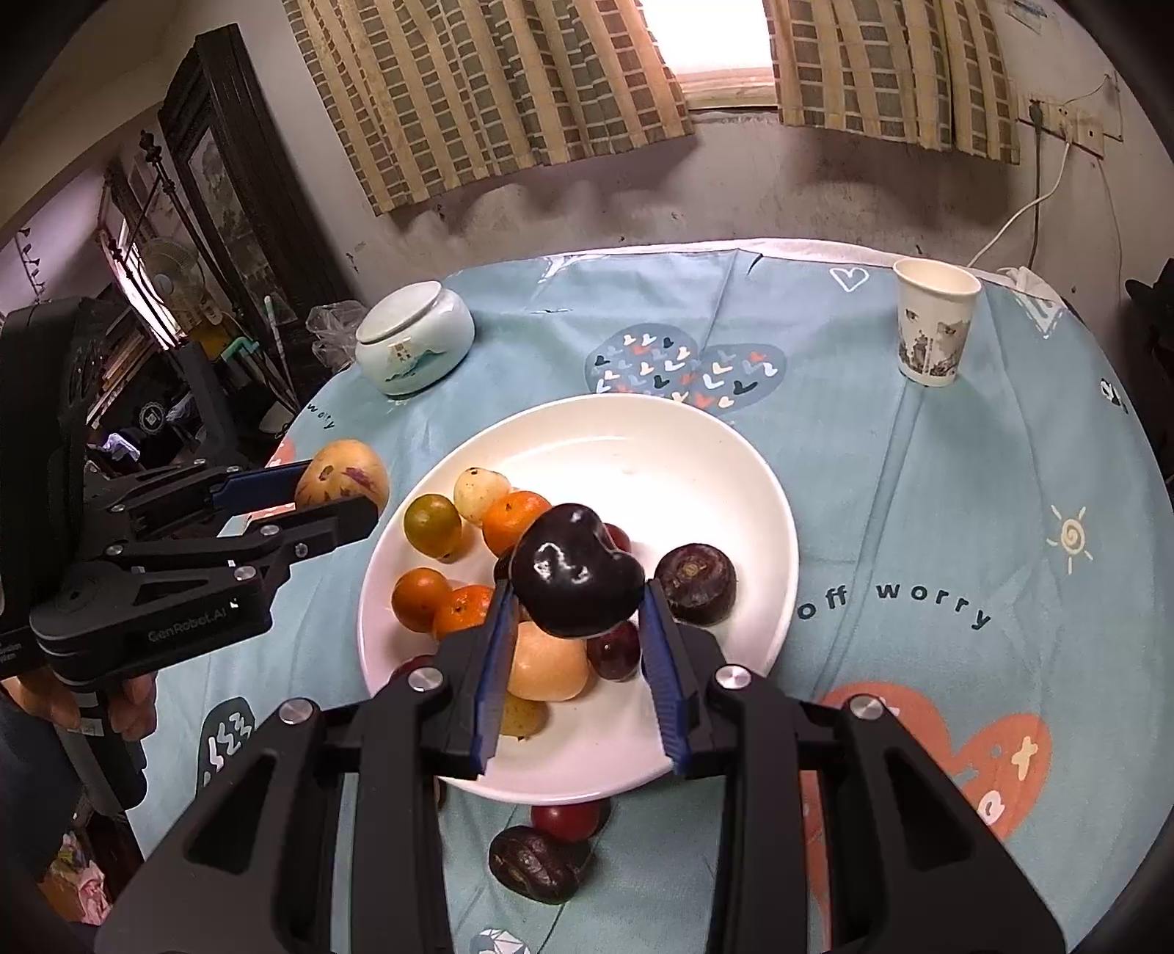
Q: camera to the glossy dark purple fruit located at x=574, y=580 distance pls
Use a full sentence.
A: Along the camera's viewing axis, the glossy dark purple fruit located at x=574, y=580 is 109 mm out.
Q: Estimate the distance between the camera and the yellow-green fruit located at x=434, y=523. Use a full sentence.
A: Relative to the camera, the yellow-green fruit located at x=434, y=523 sits at a depth of 274 mm.
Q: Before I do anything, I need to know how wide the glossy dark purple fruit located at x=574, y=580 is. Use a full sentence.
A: From the image, the width of the glossy dark purple fruit located at x=574, y=580 is estimated at 34 mm.
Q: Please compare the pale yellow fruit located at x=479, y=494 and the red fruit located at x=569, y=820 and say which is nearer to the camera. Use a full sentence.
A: Between the red fruit located at x=569, y=820 and the pale yellow fruit located at x=479, y=494, the nearer to the camera turns out to be the red fruit.
